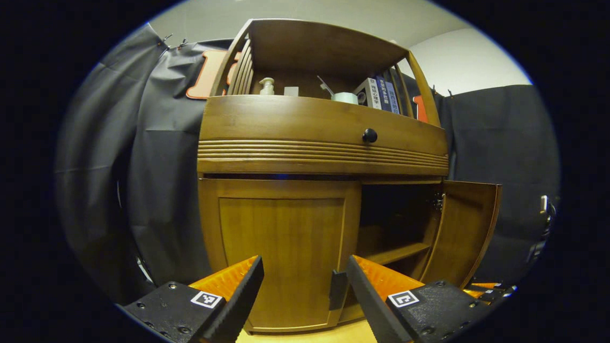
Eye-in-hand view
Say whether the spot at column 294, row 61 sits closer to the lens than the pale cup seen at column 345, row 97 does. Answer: Nope.
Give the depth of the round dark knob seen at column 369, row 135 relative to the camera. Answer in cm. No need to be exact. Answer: 26cm.
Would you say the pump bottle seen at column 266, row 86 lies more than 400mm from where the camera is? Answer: Yep.
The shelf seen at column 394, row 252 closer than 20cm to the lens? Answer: Nope.
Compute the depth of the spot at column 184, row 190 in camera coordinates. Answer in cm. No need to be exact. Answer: 46cm.
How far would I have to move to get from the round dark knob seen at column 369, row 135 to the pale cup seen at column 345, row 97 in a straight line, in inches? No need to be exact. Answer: 10in.
